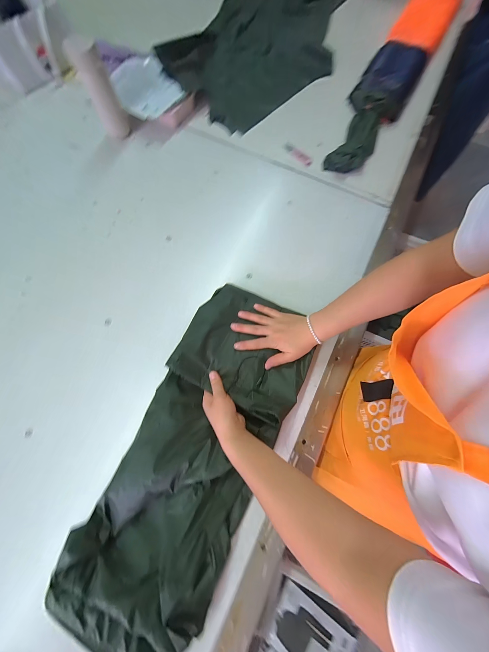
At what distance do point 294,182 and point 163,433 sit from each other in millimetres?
677

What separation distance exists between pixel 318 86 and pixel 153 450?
1164mm

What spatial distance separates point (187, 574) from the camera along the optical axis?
32.4cm

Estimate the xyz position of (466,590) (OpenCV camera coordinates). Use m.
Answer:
(0.155, 0.185, 0.158)

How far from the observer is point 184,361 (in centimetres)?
40.6

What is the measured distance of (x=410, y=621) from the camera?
158 mm

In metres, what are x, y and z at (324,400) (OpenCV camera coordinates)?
(0.159, 0.150, 0.455)

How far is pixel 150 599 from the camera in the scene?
1.092 feet

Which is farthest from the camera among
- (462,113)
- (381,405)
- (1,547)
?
(462,113)

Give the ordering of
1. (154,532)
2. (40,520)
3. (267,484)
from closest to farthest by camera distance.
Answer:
(267,484)
(154,532)
(40,520)

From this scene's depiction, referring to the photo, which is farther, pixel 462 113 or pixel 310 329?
pixel 462 113

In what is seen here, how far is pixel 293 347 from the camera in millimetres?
425

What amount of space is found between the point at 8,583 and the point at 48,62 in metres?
1.280

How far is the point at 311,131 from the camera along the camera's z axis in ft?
2.956

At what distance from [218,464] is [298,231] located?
547 millimetres

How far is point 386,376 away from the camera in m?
0.363

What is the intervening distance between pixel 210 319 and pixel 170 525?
342mm

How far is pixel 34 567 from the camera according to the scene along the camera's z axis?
420mm

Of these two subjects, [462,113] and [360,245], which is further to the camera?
[462,113]

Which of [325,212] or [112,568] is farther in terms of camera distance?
[325,212]

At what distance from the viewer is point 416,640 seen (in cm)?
15.2

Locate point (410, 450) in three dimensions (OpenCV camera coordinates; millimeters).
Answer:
(159, 119, 217)

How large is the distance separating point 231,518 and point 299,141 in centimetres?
119.9
